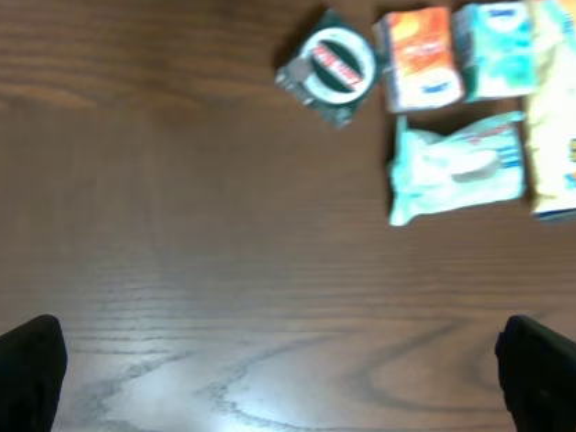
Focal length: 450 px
### Should the end effector go left or right so it's aligned with the orange pack near (423,81)? Answer in JSON.
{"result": "right"}

### Looking down the gripper's axis, how far ahead of the tips is the orange pack near (423,81) in cm? Answer in JSON.
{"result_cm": 26.3}

